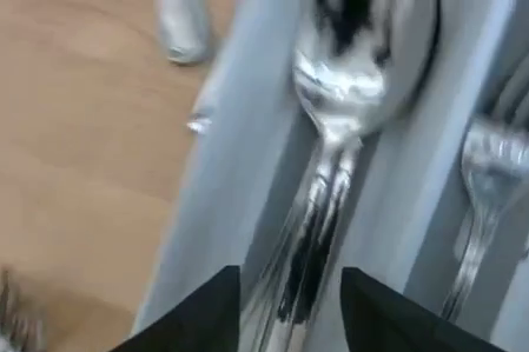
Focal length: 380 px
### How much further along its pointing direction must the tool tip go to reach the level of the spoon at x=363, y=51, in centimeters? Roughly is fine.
3 centimeters

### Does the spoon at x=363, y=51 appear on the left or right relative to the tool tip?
right

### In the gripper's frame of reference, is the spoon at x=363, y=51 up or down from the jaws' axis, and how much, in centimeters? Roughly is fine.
6 centimeters up

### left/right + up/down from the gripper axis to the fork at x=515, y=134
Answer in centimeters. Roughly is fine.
7 centimeters to the right, 4 centimeters up

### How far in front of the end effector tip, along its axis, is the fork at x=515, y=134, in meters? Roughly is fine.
0.03 meters

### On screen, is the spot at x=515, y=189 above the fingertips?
yes

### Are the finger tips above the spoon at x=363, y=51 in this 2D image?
no

